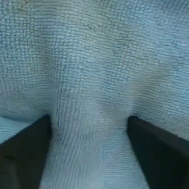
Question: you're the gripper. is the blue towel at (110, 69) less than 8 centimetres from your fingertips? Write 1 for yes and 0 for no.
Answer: 1

